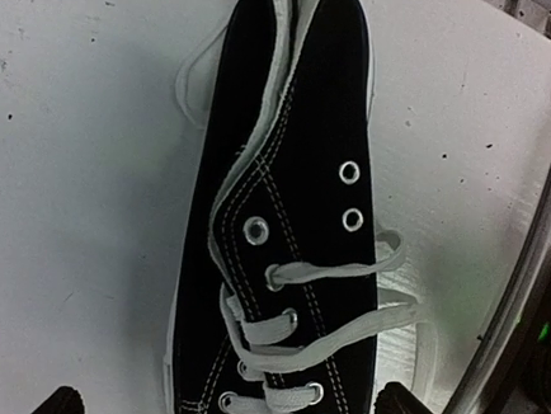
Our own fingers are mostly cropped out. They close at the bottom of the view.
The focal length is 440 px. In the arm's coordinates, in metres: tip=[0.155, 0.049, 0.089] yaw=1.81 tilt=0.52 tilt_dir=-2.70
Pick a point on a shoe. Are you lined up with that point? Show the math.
Shoe: at (278, 320)
Where the gripper would land: (254, 344)
Offset right in the image: about 0.008 m
Offset up in the image: about 0.008 m
Image right, in the arm's axes = (cos(yaw), sin(yaw)) = (cos(1.81), sin(1.81)) = (-0.237, 0.972)
Image up, in the arm's axes = (-sin(yaw), cos(yaw)) = (-0.972, -0.237)
Move = offset right * image right + offset up * image up = 0.008 * (-0.237, 0.972) + 0.008 * (-0.972, -0.237) = (-0.010, 0.006) m
Target = tip + move = (0.155, 0.049) + (-0.010, 0.006) = (0.145, 0.055) m
Length of the move = sqrt((-0.010)^2 + 0.006^2) = 0.012 m
Lined up (within 0.02 m)? 0.012 < 0.02, so yes
